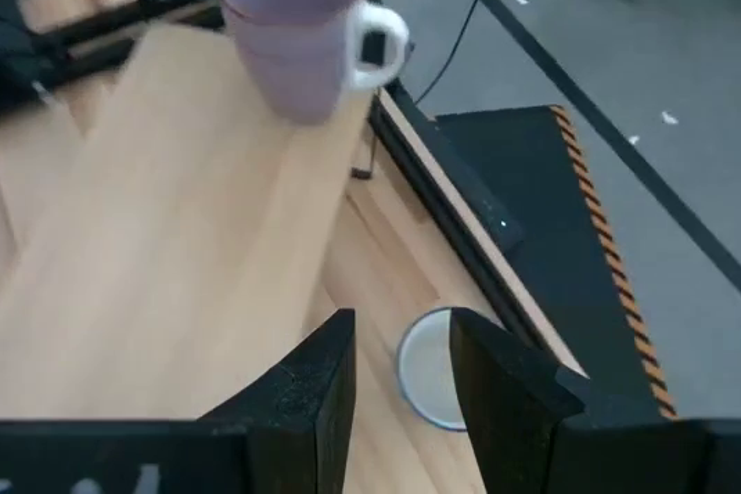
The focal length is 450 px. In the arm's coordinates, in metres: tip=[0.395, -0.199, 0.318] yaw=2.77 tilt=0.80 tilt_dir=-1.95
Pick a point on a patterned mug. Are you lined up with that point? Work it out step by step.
Patterned mug: at (297, 68)
Going straight down, the gripper lands at: (372, 422)
Error right in the image ~ -0.051 m
Error up in the image ~ 0.185 m
Image right, in the arm's axes = (cos(yaw), sin(yaw)) = (cos(2.77), sin(2.77)) = (-0.932, 0.363)
Image up, in the arm's axes = (-sin(yaw), cos(yaw)) = (-0.363, -0.932)
Move = error right * image right + error up * image up = -0.051 * (-0.932, 0.363) + 0.185 * (-0.363, -0.932) = (-0.020, -0.191) m
Target = tip + move = (0.395, -0.199) + (-0.020, -0.191) = (0.375, -0.390) m
Length of the move = sqrt((-0.020)**2 + (-0.191)**2) = 0.192 m
Lined up (within 0.02 m)? 0.192 >= 0.02, so no
